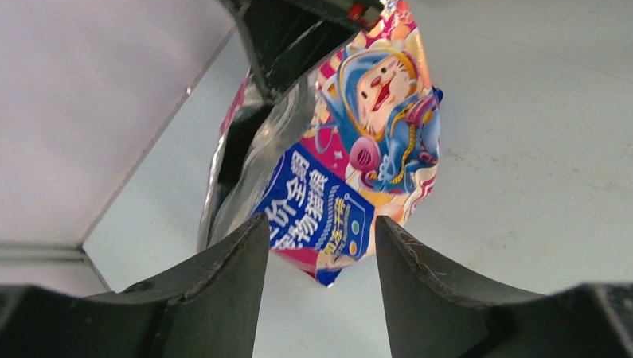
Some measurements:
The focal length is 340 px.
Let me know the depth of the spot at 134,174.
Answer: That's 0.636 metres.
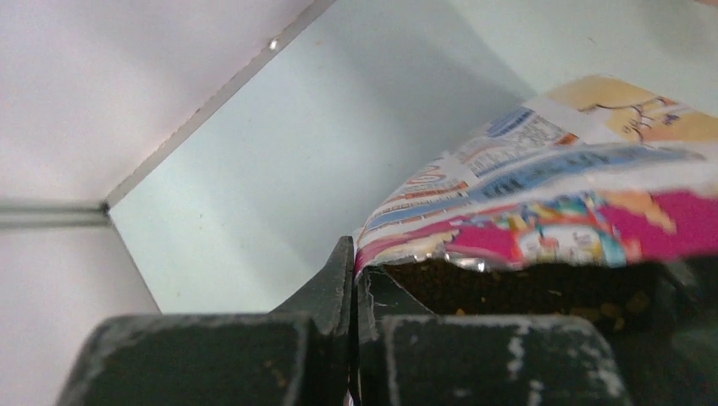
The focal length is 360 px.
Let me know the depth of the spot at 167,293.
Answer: That's 0.512 metres.
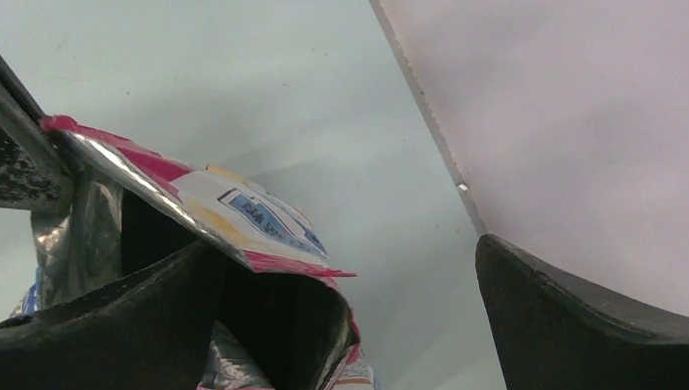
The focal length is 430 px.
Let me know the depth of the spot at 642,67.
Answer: That's 0.365 metres.
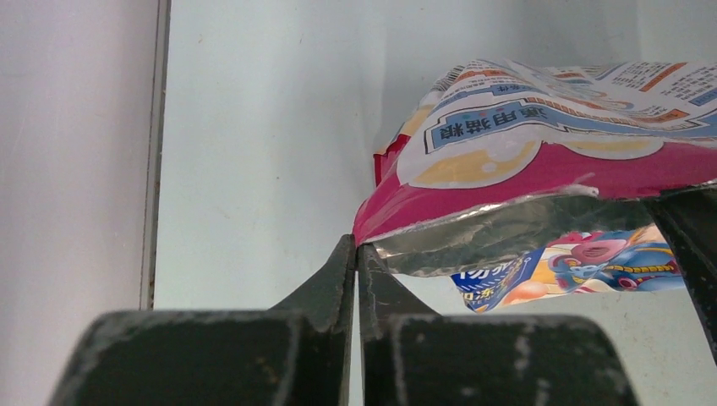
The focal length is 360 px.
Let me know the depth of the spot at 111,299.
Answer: That's 0.412 metres.
